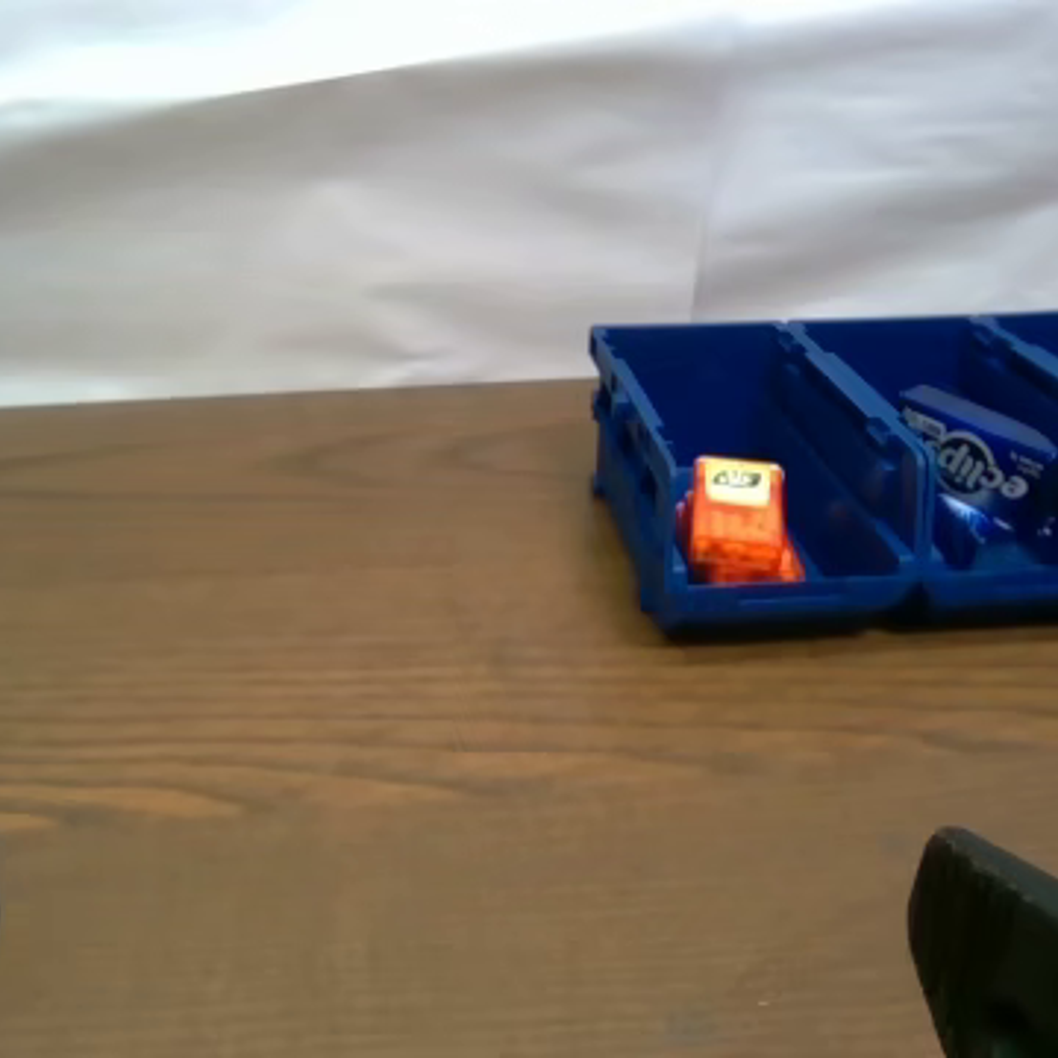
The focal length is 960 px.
(1) Depth of the orange candy from the viewer?
Solution: approximately 38.8 centimeters
(2) Give the 3D distance separating the orange candy at (739, 515) and the tray at (850, 589).
Solution: approximately 5.1 centimeters
(3) What would you say the width of the orange candy is?
Solution: approximately 4.2 centimeters
(4) Depth to the tray, please.
Solution: approximately 36.7 centimeters
